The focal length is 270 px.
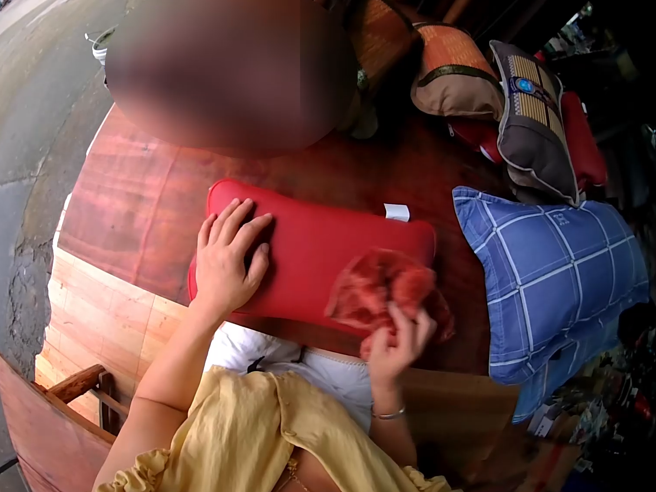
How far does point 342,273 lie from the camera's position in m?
0.342

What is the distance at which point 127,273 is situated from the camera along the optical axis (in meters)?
0.390

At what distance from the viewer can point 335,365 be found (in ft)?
1.553

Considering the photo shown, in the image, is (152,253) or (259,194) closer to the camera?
(259,194)

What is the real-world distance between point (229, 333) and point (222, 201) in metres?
0.261

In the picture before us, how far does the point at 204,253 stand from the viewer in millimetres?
316

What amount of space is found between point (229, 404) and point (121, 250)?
1.166 ft

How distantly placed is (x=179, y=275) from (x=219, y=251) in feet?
0.599

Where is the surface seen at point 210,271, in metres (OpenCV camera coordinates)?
(-0.143, 0.032, 0.302)

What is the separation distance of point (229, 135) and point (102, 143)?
30.3 centimetres

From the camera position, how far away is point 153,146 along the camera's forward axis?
1.377 ft

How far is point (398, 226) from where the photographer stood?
40.8 cm

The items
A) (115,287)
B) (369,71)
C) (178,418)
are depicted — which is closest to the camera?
(178,418)

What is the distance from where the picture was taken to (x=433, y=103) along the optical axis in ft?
1.408

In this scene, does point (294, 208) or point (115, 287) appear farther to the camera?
point (115, 287)

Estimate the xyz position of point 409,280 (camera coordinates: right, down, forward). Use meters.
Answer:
(0.103, 0.042, 0.324)

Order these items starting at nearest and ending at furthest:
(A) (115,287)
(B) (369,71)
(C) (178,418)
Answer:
(C) (178,418), (B) (369,71), (A) (115,287)

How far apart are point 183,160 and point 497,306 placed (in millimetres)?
655

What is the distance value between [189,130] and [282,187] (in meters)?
0.227

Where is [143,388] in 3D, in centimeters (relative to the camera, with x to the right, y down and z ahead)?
(-25.4, 20.8, 27.3)

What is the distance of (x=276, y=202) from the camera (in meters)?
0.358

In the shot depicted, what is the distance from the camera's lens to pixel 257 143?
45.4 centimetres
